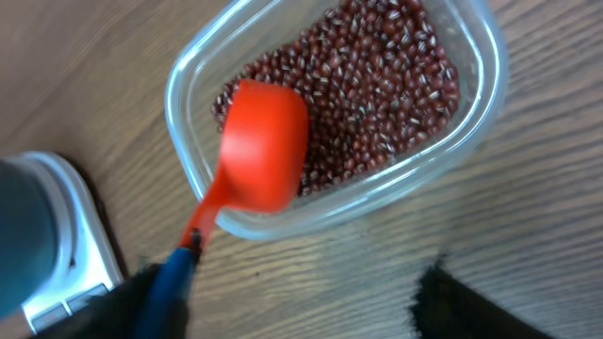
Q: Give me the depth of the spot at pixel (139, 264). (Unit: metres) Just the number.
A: 0.299
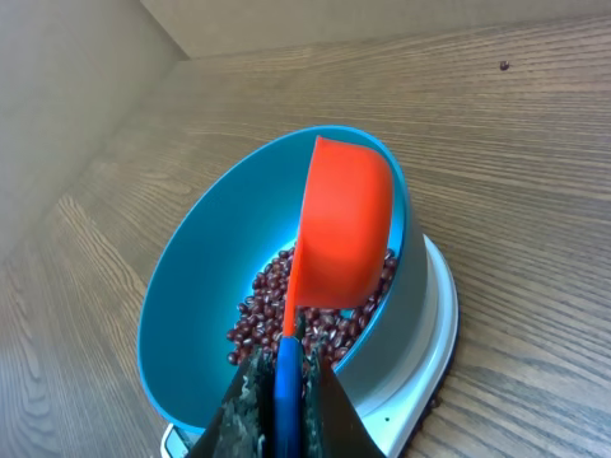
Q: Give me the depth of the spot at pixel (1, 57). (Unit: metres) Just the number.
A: 0.749
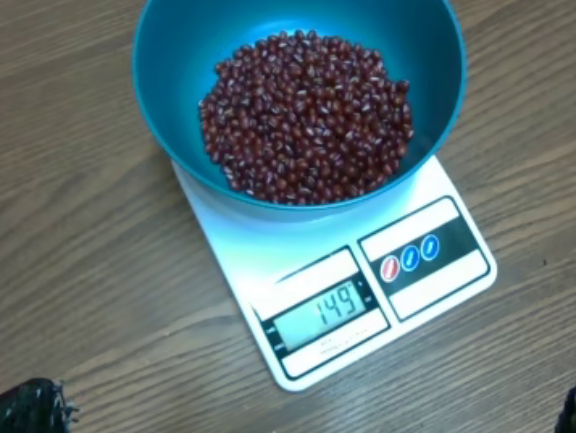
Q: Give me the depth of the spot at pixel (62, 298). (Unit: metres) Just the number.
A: 0.336
